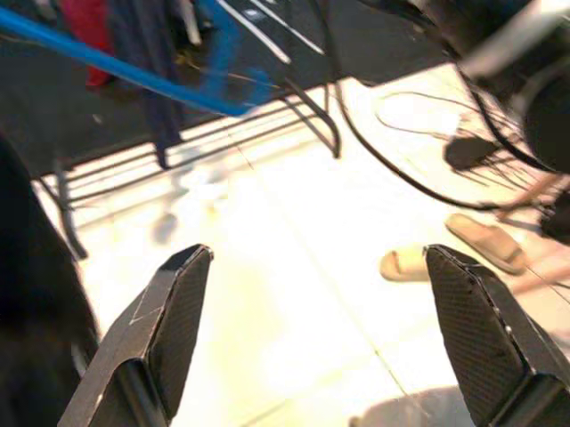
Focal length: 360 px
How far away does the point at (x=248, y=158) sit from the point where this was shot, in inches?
48.6 in
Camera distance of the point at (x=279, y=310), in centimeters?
87.7 cm
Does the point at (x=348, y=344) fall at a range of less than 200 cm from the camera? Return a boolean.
true
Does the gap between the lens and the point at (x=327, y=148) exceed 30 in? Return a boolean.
true
